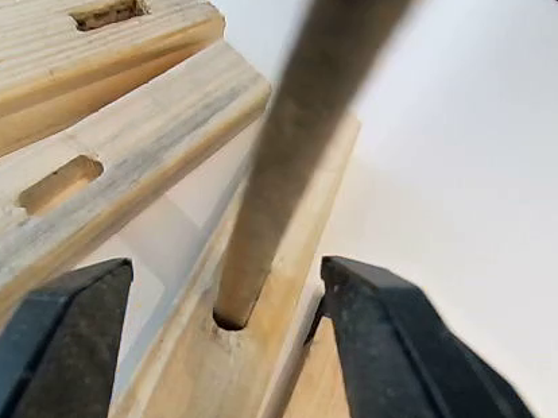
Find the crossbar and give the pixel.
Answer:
[290, 127]

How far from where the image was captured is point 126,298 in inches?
3.64

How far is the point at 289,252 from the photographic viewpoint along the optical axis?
14.8 cm

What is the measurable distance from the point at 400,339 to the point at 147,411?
0.234ft

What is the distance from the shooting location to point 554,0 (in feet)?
1.374

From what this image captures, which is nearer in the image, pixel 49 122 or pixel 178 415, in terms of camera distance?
pixel 178 415

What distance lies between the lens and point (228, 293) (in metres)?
0.106

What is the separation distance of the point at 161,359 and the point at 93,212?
2.12 inches

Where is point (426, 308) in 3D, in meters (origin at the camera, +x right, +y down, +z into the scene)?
(0.025, 0.017, 0.072)

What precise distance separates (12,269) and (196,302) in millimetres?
53

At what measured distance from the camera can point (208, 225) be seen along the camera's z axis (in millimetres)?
163

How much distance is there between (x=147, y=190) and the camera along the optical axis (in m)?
0.146

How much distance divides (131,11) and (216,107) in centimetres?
5.6

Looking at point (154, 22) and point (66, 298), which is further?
point (154, 22)

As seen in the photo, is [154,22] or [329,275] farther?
[154,22]

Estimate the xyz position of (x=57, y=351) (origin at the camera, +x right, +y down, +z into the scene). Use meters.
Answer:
(-0.035, 0.023, 0.061)

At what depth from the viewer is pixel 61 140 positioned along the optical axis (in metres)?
0.142

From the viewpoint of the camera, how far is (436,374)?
0.060 meters
